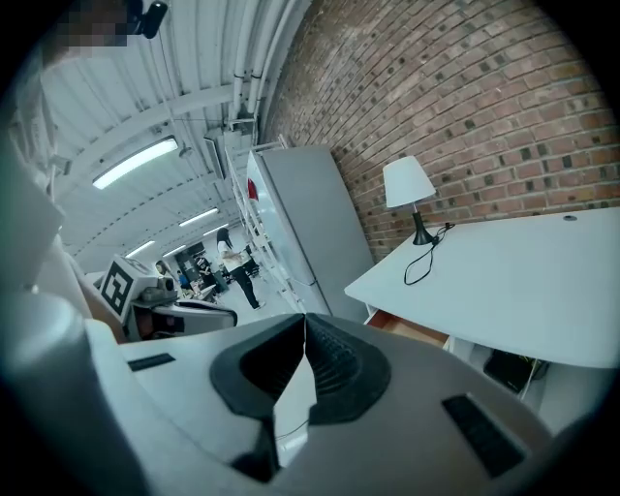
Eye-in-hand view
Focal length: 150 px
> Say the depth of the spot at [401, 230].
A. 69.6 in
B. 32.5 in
B. 32.5 in
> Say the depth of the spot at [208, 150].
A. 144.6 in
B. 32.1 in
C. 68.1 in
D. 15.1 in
C. 68.1 in
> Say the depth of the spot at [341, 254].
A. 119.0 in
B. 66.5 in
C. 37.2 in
C. 37.2 in
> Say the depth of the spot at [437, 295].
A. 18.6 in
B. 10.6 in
B. 10.6 in
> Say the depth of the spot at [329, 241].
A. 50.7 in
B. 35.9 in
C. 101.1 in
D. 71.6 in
B. 35.9 in
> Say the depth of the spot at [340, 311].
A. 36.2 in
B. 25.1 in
A. 36.2 in
